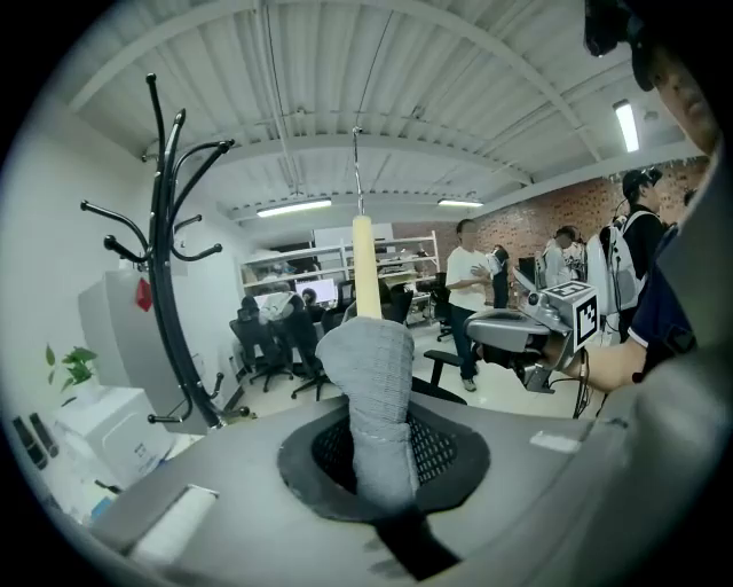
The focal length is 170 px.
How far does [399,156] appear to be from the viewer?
2.021 m

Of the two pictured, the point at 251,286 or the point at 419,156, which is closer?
the point at 419,156

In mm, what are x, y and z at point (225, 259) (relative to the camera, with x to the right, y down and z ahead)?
(-2244, -552, 2193)

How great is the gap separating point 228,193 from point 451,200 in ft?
12.679

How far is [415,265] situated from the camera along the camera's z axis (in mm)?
3651

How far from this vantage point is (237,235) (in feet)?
9.082

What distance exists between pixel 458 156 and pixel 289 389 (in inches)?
149.90

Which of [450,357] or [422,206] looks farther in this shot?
[422,206]

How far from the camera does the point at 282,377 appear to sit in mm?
2153

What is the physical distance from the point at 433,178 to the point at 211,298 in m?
3.915

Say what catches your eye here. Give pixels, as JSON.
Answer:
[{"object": "wooden hanger", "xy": [364, 269]}]

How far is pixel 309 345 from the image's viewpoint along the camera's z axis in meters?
1.559

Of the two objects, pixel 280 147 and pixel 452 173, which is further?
pixel 452 173

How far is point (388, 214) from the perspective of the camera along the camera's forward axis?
3680 mm

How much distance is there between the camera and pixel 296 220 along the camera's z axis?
3.266m

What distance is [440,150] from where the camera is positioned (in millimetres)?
1771

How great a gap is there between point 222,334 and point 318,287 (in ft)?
4.930

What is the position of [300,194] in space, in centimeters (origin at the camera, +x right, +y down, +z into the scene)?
(-93.3, -136.6, 205.0)
